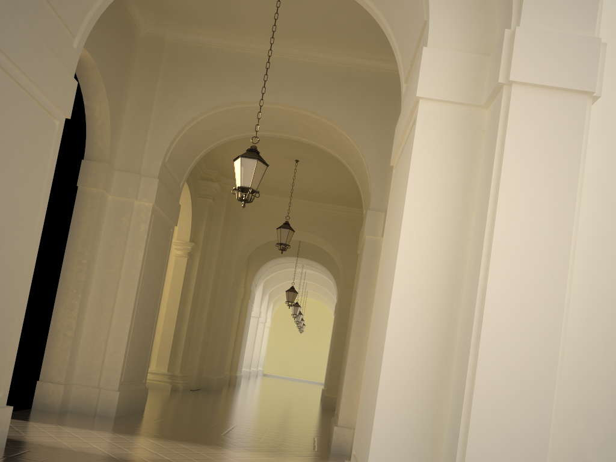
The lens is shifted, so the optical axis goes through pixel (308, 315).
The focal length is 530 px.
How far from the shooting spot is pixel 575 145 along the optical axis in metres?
3.78

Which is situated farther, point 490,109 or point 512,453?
point 490,109

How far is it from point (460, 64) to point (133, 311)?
252 inches

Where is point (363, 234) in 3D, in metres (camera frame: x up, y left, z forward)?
(1.35, -0.93, 8.82)

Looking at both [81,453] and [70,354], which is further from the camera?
[70,354]

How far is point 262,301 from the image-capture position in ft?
101

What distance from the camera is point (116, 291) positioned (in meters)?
8.62

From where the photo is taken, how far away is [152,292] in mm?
9492

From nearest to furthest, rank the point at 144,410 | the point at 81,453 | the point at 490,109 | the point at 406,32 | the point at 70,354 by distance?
the point at 490,109
the point at 406,32
the point at 81,453
the point at 70,354
the point at 144,410

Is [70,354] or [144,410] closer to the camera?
[70,354]

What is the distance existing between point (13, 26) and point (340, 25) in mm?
5138

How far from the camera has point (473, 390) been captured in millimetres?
3644

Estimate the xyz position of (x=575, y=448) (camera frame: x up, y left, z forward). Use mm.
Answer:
(-1350, -2713, 5332)

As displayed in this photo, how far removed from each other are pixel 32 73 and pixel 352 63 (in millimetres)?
5580

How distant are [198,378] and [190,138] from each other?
8765mm

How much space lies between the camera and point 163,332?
49.3ft

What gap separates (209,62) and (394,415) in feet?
24.7

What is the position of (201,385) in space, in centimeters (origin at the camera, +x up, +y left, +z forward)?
(-228, 343, 1693)

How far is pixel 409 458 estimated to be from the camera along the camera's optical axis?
3978 millimetres

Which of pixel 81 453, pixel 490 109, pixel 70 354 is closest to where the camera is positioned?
pixel 490 109

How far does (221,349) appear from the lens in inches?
675

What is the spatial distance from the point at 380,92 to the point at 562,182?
19.5ft

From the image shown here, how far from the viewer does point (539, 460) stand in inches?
141
